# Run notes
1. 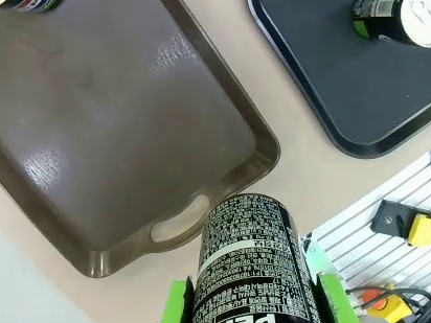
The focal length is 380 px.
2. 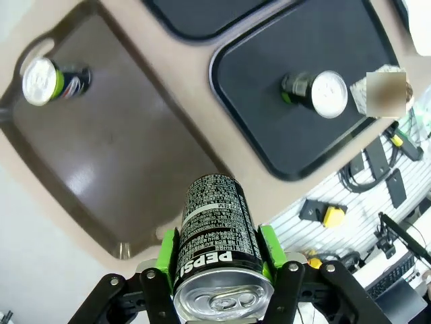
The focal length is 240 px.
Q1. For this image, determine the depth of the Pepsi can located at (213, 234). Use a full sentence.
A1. The image puts the Pepsi can located at (213, 234) at a depth of 117 millimetres.

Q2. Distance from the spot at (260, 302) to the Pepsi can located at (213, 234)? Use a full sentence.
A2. The distance of the Pepsi can located at (213, 234) from the spot at (260, 302) is about 40 millimetres.

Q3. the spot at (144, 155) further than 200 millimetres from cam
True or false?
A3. True

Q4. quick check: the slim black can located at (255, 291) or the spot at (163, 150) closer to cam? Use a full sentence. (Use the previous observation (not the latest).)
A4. Weighing the slim black can located at (255, 291) against the spot at (163, 150) for camera distance, the nearer is the slim black can located at (255, 291).

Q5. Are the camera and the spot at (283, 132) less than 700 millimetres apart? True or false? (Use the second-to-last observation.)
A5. True

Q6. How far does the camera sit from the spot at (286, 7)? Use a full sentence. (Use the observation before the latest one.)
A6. The z-distance from the camera to the spot at (286, 7) is 365 millimetres.

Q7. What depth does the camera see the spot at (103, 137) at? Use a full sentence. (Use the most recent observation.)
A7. Seen from the camera, the spot at (103, 137) lies at a depth of 362 millimetres.

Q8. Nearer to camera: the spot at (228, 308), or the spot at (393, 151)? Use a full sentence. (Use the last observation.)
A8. Between the spot at (228, 308) and the spot at (393, 151), the one that comes first in depth is the spot at (228, 308).

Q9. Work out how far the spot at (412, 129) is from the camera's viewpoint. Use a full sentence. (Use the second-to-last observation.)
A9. The camera's distance to the spot at (412, 129) comes out to 409 millimetres.

